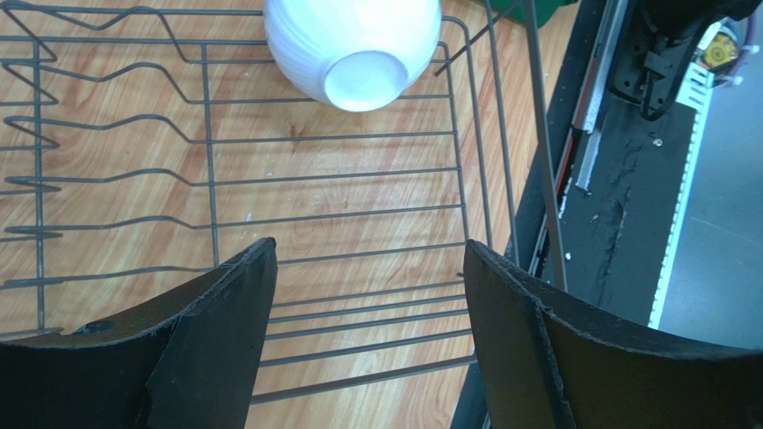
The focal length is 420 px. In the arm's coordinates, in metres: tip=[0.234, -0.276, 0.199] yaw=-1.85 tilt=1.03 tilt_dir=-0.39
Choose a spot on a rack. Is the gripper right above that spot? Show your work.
Rack: pixel (244, 186)
Going straight down, the gripper lands at: (327, 257)
Gap right in the image ~ -0.067 m
Gap up in the image ~ 0.054 m
Image right, in the arm's axes = (cos(yaw), sin(yaw)) = (cos(-1.85), sin(-1.85)) = (-0.276, -0.961)
Image up, in the arm's axes = (-sin(yaw), cos(yaw)) = (0.961, -0.276)
Move = gap right * image right + gap up * image up = -0.067 * (-0.276, -0.961) + 0.054 * (0.961, -0.276) = (0.070, 0.049) m
Goal = tip + move = (0.234, -0.276) + (0.070, 0.049) = (0.304, -0.227) m
Distance to move = sqrt(0.070**2 + 0.049**2) = 0.085 m
Lined up (within 0.02 m)? 0.085 >= 0.02, so no
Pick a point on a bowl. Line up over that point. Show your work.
Bowl: pixel (353, 31)
Going straight down, the gripper lands at: (327, 257)
Gap right in the image ~ 0.001 m
Gap up in the image ~ 0.124 m
Image right, in the arm's axes = (cos(yaw), sin(yaw)) = (cos(-1.85), sin(-1.85)) = (-0.276, -0.961)
Image up, in the arm's axes = (-sin(yaw), cos(yaw)) = (0.961, -0.276)
Move = gap right * image right + gap up * image up = 0.001 * (-0.276, -0.961) + 0.124 * (0.961, -0.276) = (0.119, -0.035) m
Goal = tip + move = (0.234, -0.276) + (0.119, -0.035) = (0.353, -0.311) m
Distance to move = sqrt(0.119**2 + (-0.035)**2) = 0.124 m
Lined up before the move (within 0.02 m)? 0.124 >= 0.02, so no
